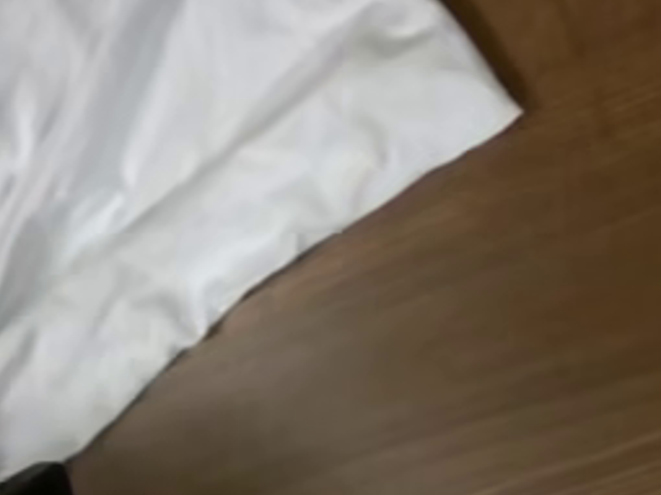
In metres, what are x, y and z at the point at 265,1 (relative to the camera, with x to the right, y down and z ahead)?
(-0.028, -0.114, 0.396)

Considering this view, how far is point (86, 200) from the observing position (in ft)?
1.465

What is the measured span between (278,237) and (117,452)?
14.6 centimetres

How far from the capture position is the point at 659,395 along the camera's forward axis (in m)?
0.355

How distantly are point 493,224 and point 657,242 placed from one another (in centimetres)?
7.3

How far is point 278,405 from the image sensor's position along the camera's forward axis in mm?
425

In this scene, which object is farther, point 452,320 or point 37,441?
point 37,441

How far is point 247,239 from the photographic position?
0.416 meters

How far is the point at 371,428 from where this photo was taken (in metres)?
0.409

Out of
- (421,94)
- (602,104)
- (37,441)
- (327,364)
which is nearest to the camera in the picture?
(602,104)

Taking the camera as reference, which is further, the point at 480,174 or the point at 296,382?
the point at 296,382

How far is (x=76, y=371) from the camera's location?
0.463 meters

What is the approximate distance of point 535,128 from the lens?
358 mm

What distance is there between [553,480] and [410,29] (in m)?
0.215

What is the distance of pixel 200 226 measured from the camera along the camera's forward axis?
0.424 m

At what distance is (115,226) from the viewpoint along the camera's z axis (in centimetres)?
44.3

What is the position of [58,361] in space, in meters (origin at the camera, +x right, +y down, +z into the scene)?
(-0.134, 0.057, 0.466)

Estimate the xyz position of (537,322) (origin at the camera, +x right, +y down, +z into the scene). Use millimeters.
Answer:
(94, 34, 371)

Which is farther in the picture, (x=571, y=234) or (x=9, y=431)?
(x=9, y=431)

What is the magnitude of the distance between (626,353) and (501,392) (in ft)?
0.197

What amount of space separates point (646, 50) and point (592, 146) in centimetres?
4.7

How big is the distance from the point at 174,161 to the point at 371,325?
124 millimetres

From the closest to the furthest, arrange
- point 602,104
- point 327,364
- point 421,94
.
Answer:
point 602,104 → point 421,94 → point 327,364
